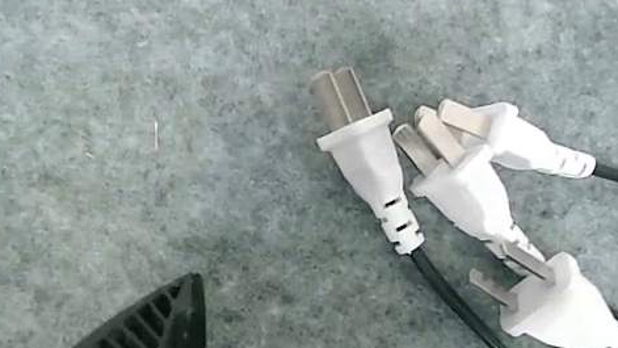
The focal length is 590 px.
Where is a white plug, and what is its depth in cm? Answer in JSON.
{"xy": [520, 146], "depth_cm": 16.1}
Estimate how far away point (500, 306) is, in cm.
16.9
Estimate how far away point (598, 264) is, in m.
0.18
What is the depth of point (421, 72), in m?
0.18
